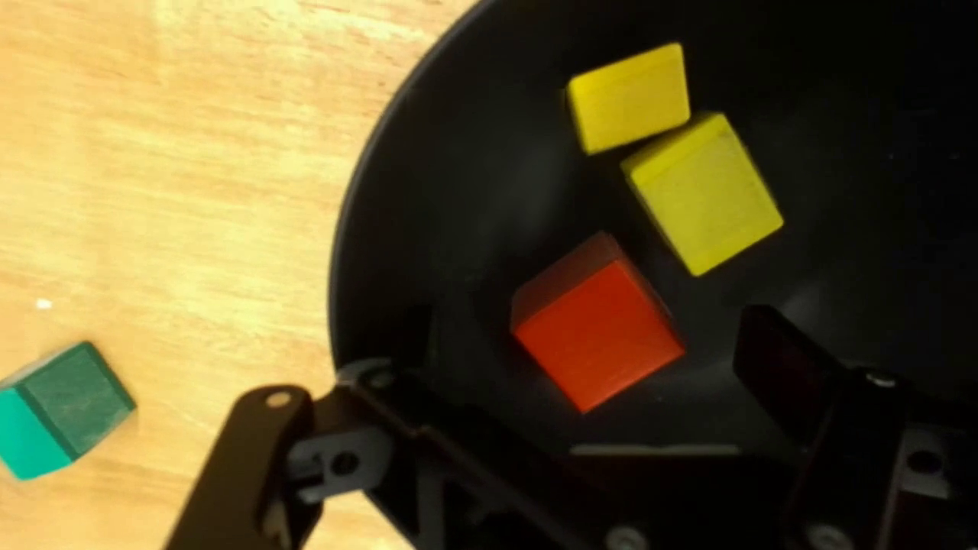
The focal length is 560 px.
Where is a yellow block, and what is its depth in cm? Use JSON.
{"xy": [707, 198], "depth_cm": 14.6}
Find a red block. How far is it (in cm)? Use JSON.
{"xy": [599, 337], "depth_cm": 14.9}
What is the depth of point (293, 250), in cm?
19.1
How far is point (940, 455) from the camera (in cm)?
11.3
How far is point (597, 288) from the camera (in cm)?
14.5
